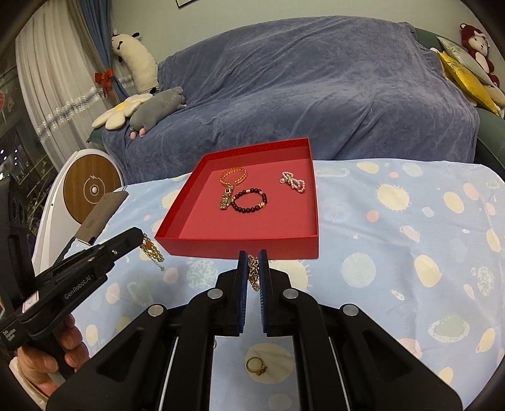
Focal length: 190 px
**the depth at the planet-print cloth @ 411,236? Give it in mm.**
201 mm

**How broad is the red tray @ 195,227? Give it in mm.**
248 mm

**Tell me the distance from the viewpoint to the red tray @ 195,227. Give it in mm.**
337 mm

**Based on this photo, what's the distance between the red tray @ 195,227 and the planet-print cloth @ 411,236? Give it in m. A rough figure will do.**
0.35 m

